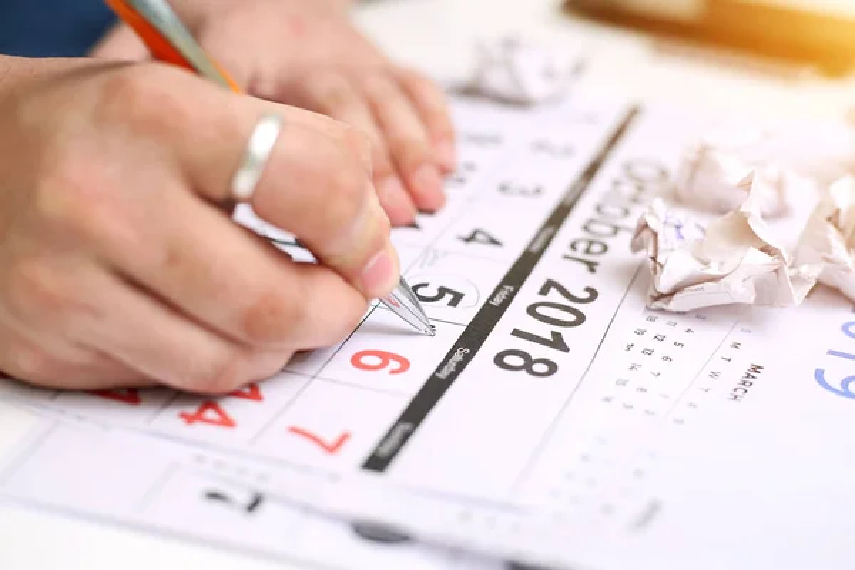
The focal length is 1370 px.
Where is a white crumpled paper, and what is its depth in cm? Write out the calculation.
Location: (717, 260)
Opposite edges: (631, 245), (815, 277)
Apparent span = √((815 - 631)² + (277 - 245)²) = 187 px
True span ≈ 4.8 cm
Depth = focal length × true span / apparent span = 1370 × 4.8 / 187 = 35.2 cm
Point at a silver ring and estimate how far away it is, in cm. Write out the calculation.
Location: (255, 157)
Opposite edges: (237, 200), (275, 114)
Apparent span = √((275 - 237)² + (200 - 114)²) = 94 px
True span ≈ 2.0 cm
Depth = focal length × true span / apparent span = 1370 × 2.0 / 94 = 29.1 cm
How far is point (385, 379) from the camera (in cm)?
32.0
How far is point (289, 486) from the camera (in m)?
0.29
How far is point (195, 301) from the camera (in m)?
0.30
